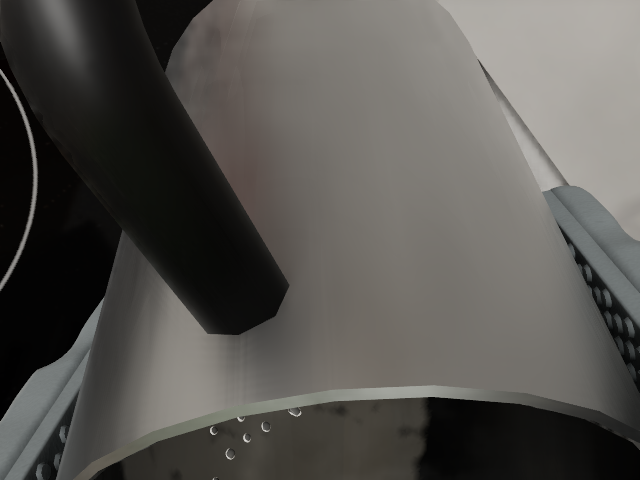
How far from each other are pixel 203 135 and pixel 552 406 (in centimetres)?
6.9

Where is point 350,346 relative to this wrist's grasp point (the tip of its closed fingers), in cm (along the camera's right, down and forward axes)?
(-0.2, 0.3, -8.1)

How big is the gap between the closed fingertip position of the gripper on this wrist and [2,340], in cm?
16.0

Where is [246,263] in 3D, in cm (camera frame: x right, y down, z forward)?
(-0.8, 0.2, 6.4)

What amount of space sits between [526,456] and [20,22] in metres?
0.121

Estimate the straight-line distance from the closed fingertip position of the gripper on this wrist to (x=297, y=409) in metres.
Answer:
0.039

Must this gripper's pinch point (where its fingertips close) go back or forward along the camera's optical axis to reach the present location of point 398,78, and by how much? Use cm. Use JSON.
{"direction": "back", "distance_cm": 3.9}

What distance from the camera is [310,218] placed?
7.9cm

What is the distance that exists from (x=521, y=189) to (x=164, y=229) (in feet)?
0.211

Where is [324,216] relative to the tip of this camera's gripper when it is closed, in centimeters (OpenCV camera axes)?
(-0.5, -1.1, -6.7)

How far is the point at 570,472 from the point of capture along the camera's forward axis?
114mm

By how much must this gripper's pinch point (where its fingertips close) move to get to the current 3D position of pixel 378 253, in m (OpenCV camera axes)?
(0.002, -0.006, -0.071)

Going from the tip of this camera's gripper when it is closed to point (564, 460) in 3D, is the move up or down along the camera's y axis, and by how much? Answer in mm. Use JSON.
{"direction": "down", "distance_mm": 35}

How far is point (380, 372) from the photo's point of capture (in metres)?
0.062

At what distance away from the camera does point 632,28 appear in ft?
1.038

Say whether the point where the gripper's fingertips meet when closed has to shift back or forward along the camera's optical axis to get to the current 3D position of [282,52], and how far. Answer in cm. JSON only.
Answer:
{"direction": "back", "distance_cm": 3.2}

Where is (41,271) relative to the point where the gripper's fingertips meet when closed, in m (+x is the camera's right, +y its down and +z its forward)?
(-0.121, 0.005, 0.105)

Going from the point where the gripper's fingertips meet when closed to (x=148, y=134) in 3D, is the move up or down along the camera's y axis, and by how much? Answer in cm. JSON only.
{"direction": "up", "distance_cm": 1.7}

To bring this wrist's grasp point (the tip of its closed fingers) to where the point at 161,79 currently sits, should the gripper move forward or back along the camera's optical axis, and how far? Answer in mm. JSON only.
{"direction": "back", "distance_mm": 94}

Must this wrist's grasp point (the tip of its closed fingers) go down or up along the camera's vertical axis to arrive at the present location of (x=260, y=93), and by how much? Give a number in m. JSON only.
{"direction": "up", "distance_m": 0.033}
